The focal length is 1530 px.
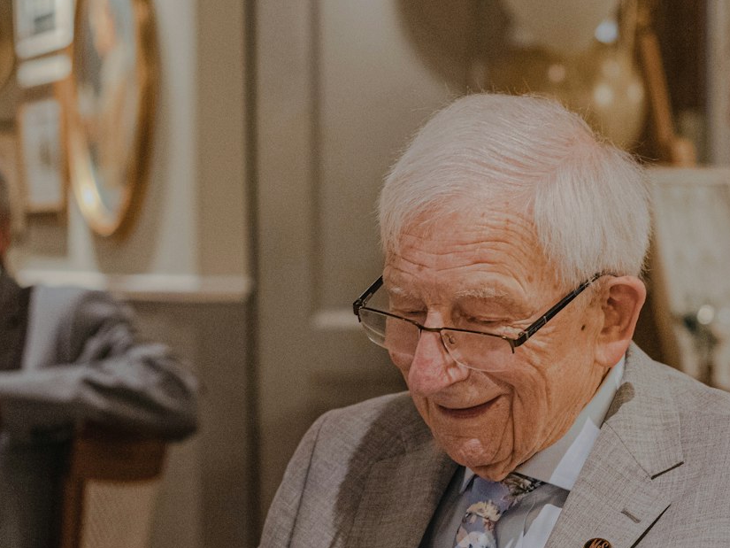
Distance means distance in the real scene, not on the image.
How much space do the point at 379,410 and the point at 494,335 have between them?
262 millimetres

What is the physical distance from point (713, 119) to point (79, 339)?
2593mm

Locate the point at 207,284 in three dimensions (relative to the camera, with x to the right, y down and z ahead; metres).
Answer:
(-0.49, 0.04, 4.82)

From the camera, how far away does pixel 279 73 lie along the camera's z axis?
491cm

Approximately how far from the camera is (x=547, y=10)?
4544mm

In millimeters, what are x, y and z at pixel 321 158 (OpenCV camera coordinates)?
(-136, -367, 4984)

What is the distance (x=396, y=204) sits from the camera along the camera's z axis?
64.9 inches

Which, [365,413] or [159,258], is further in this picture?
[159,258]

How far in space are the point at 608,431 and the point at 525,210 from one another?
0.24 m

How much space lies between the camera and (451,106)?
1677mm

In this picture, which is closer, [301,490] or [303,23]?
[301,490]

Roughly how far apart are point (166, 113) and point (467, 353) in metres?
3.50

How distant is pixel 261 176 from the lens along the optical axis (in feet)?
16.0

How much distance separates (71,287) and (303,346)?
134cm

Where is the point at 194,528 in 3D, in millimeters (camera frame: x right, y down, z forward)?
(-538, 804, 4835)

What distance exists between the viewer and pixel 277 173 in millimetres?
4900

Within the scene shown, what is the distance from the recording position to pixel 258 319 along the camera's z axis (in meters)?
4.87

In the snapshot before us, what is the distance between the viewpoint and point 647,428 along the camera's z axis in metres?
1.57

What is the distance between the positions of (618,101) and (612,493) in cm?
324

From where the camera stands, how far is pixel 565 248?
1611mm

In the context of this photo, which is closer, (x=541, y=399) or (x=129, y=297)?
(x=541, y=399)
